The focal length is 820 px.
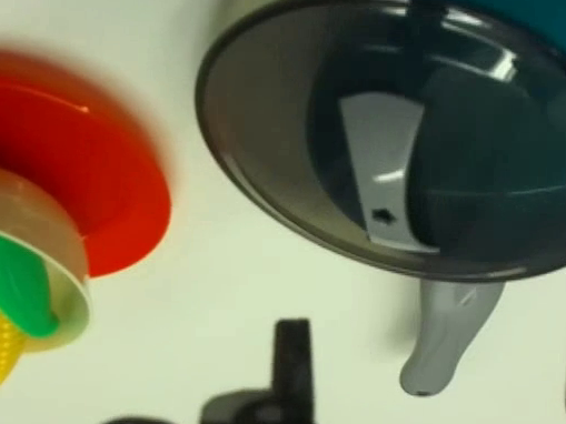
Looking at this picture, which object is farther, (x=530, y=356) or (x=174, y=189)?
(x=530, y=356)

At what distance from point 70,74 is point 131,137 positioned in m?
0.024

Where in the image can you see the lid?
(474, 148)

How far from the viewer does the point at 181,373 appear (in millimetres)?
361

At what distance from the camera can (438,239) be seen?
222 mm

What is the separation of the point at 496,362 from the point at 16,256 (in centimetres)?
20.4

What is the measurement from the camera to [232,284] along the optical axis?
30.5 centimetres

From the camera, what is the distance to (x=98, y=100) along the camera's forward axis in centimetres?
23.3

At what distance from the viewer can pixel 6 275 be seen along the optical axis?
23.4 cm

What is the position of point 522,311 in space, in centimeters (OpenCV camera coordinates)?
(9.2, 3.8, 31.0)

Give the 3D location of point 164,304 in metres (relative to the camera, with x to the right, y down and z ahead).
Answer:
(-0.047, 0.037, 0.319)

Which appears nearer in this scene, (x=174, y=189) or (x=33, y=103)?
(x=33, y=103)

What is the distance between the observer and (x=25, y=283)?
0.789 ft

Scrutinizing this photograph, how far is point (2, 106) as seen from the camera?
22.7 centimetres

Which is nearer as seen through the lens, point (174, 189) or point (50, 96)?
point (50, 96)

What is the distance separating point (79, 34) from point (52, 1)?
0.011 metres

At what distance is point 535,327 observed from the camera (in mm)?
318

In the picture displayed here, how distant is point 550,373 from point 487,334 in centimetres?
4.3
